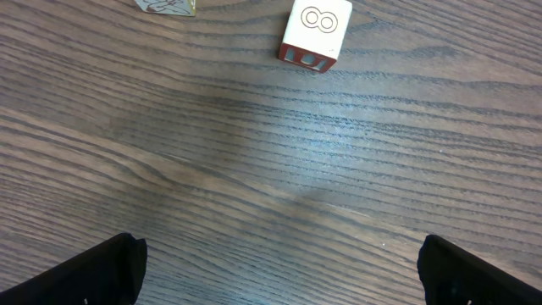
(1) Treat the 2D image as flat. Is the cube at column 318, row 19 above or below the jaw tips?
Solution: above
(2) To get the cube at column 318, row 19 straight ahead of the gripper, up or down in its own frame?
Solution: up
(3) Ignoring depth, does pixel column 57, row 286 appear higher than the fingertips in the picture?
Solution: no
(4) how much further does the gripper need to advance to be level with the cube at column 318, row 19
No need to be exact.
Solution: 0.08 meters
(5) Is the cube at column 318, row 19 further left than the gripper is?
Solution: no
